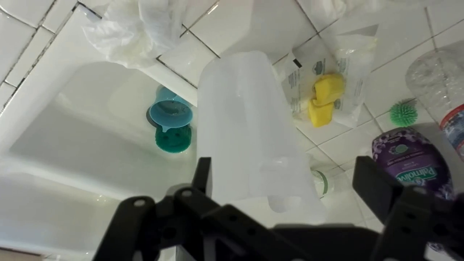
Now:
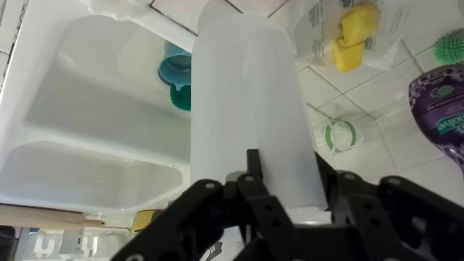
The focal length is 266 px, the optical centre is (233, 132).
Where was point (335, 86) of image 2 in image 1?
[309, 138]
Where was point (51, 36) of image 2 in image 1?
[62, 75]
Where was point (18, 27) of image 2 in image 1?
[33, 65]
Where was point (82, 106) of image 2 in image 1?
[67, 140]
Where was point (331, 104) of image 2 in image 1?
[306, 155]
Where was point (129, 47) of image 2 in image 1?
[123, 89]
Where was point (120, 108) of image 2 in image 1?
[104, 145]
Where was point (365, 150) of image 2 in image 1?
[336, 200]
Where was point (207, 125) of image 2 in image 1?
hidden
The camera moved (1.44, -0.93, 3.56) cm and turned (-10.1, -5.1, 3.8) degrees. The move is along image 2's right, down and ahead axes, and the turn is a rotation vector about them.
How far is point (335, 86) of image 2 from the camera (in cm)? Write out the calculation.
Same point in image 1: (309, 138)
Lens distortion: small
Corrected for the turn = (309, 138) rotated by (10.1, 5.1, -3.8) degrees = (335, 84)
Parallax in y = 84 - 86 = -2 px, too small to triangulate
Estimated depth: about 45.4 cm
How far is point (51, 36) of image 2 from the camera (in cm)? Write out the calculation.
Same point in image 1: (62, 75)
Lens distortion: small
Corrected for the turn = (62, 75) rotated by (10.1, 5.1, -3.8) degrees = (81, 39)
Parallax in x = 81 - 51 = 30 px
Pixels from centre = 81 - 233 = -152 px
Depth = (focal length * move right - pixels from centre * move ahead) / parallax = (266 * 1.44 - (-152) * 3.56) / 30 = (383.04 - (-541.12)) / 30 = 924.16 / 30 = 30.8 cm
